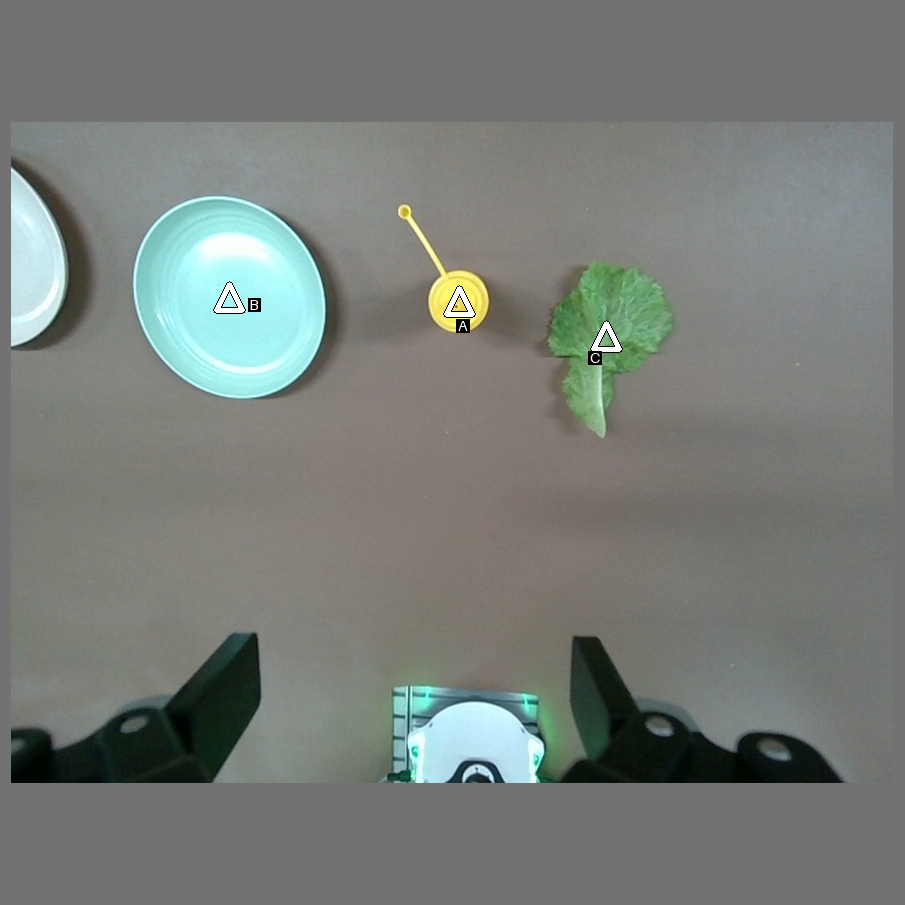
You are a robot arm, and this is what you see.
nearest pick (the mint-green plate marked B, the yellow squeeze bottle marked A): The yellow squeeze bottle
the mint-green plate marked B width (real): 20.4 centimetres
